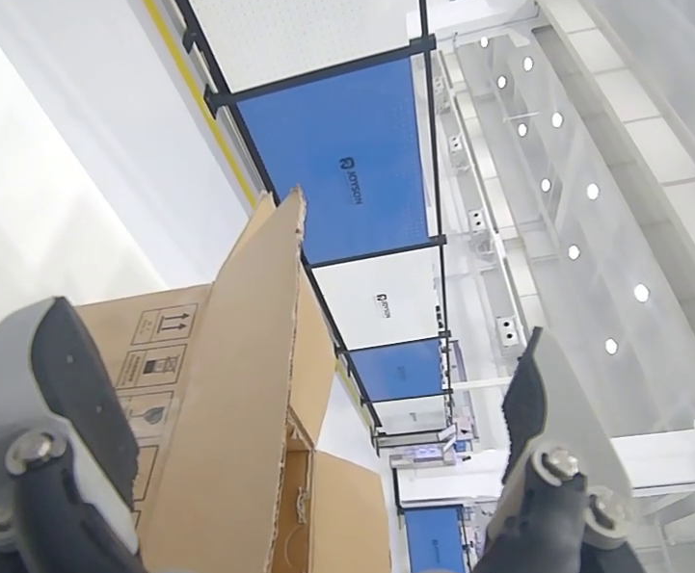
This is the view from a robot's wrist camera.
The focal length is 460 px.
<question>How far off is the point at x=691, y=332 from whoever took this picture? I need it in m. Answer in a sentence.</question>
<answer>The depth of the point at x=691, y=332 is 5.360m.</answer>
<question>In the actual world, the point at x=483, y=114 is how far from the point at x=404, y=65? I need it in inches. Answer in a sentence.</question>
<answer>A string stretched from the point at x=483, y=114 to the point at x=404, y=65 would measure 244.3in.</answer>
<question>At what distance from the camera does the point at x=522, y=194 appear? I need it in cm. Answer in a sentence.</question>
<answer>From the viewpoint of this photo, the point at x=522, y=194 is 768.5cm away.</answer>
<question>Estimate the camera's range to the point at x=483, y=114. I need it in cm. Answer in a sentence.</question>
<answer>The point at x=483, y=114 lies at roughly 798.5cm from the camera.</answer>
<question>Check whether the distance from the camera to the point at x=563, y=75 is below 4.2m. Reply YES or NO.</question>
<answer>NO.</answer>
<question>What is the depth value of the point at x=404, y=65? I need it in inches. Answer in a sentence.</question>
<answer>In this image, the depth of the point at x=404, y=65 is roughly 93.4in.</answer>
